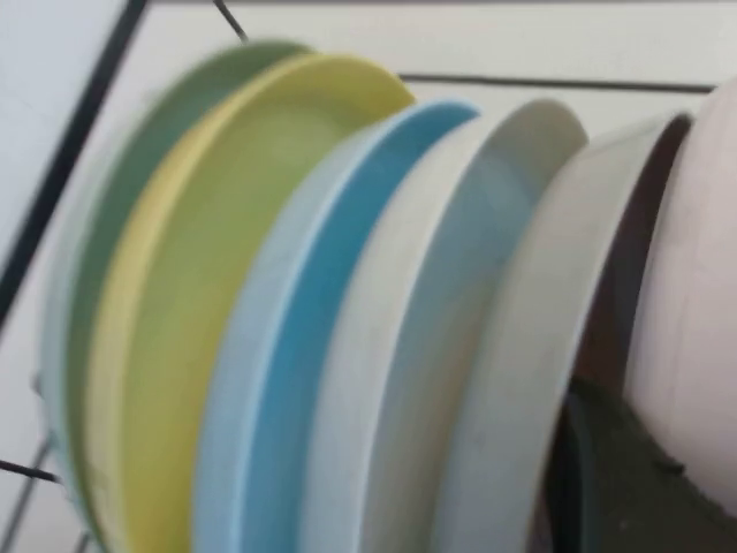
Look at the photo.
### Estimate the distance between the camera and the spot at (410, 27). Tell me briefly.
43.6 cm, roughly.

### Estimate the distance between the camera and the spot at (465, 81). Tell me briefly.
40.2 cm, roughly.

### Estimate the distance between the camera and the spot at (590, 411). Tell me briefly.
9.8 cm, roughly.

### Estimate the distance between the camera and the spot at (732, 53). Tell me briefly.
33.8 cm, roughly.

